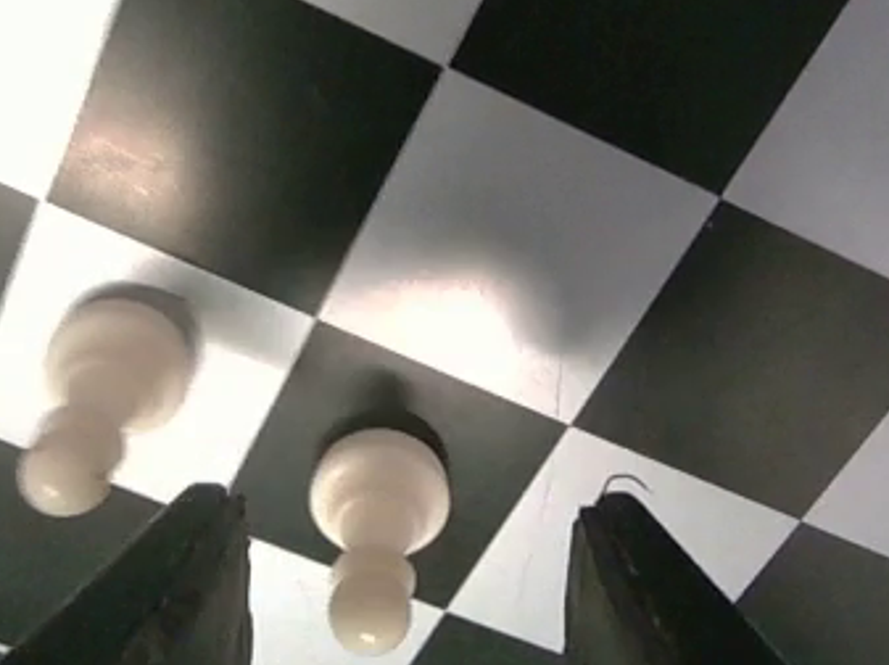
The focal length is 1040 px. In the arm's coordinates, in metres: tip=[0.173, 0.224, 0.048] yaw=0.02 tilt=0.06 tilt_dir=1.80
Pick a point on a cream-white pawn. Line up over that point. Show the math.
Cream-white pawn: at (381, 500)
Spot straight below the gripper: (423, 402)
Offset right in the image ≈ -0.004 m
Offset up in the image ≈ -0.008 m
Image right, in the arm's axes = (cos(yaw), sin(yaw)) = (cos(0.02), sin(0.02)) = (1.000, 0.020)
Image up, in the arm's axes = (-sin(yaw), cos(yaw)) = (-0.020, 1.000)
Move = offset right × image right + offset up × image up = -0.004 × (1.000, 0.020) + (-0.008) × (-0.020, 1.000) = (-0.004, -0.008) m
Target = tip + move = (0.173, 0.224) + (-0.004, -0.008) = (0.169, 0.216) m
Length of the move = √((-0.004)² + (-0.008)²) = 0.009 m
Lined up to begin with (within 0.02 m)? 0.009 < 0.02, so yes
